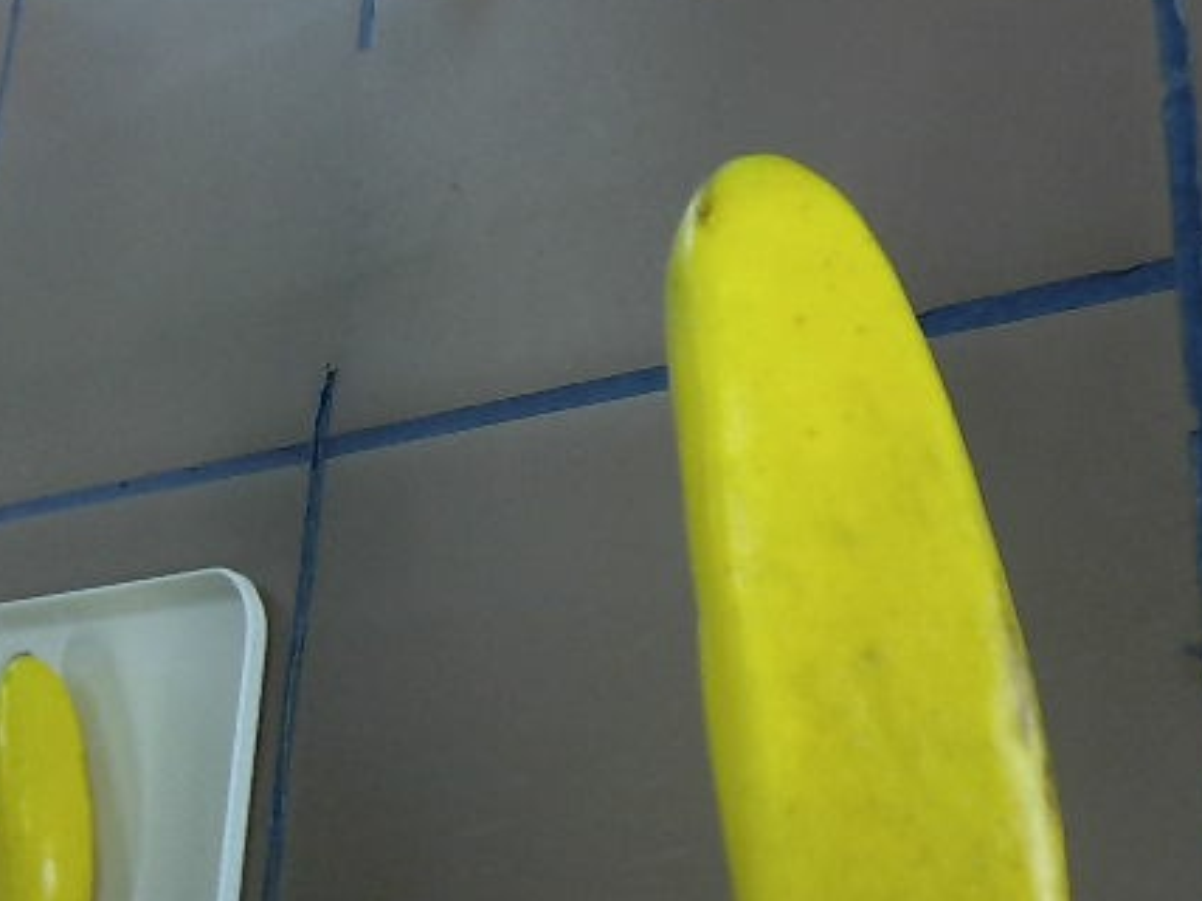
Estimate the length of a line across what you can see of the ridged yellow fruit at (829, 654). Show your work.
Actual size ≈ 3.1 cm
Edge pixels: (704, 674), (1018, 625)
Size in the image = √((1018 - 704)² + (674 - 625)²) = 318 px
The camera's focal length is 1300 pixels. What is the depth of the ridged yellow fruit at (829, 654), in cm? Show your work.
Depth = focal length · actual size / size in the image = 1300 · 3.1 / 318 = 12.7 cm
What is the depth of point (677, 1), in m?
0.53
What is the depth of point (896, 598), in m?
0.13
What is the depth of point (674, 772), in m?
0.44
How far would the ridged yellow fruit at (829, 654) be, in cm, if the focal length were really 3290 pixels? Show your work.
Depth = focal length · actual size / size in the image = 3290 · 3.1 / 318 = 32.1 cm
